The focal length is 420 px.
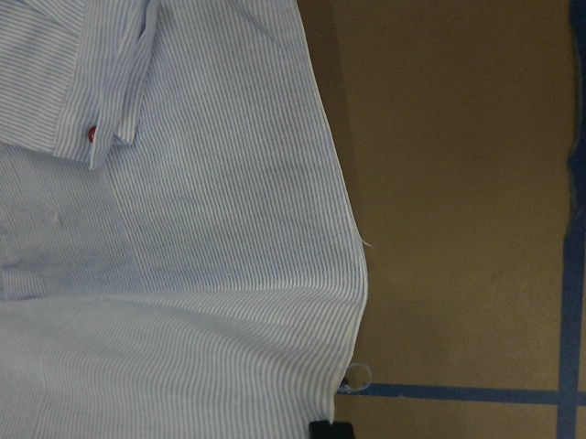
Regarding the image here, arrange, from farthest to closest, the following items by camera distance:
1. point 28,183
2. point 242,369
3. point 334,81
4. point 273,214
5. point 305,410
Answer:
1. point 28,183
2. point 273,214
3. point 334,81
4. point 242,369
5. point 305,410

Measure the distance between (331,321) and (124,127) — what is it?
0.17 metres

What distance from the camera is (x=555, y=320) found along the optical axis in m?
0.23

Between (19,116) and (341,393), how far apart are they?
0.28 metres

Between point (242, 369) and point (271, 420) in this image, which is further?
point (242, 369)

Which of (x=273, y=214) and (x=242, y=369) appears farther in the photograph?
(x=273, y=214)

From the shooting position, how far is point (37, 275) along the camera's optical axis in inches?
12.03

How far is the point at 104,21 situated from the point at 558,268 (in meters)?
0.28

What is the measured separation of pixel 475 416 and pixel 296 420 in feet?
0.50

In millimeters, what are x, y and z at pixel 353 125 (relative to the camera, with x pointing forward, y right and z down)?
(226, 32, -49)

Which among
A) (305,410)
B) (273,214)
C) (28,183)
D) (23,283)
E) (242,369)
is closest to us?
(305,410)

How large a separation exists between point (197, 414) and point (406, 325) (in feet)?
0.43

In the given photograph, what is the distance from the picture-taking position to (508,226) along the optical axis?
222 mm

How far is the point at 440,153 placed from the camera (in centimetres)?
21.9

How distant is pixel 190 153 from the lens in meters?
0.25

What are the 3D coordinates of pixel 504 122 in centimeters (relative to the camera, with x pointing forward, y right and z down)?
(20.6, 10.3, -4.7)

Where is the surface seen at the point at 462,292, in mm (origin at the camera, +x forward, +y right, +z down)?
(240, 95, 42)

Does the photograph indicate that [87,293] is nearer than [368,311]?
No

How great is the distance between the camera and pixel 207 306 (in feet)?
0.84

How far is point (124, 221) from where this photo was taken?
275mm

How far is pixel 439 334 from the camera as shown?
0.827 feet

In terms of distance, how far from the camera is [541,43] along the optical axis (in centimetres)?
19.2

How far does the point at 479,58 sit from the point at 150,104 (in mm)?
180
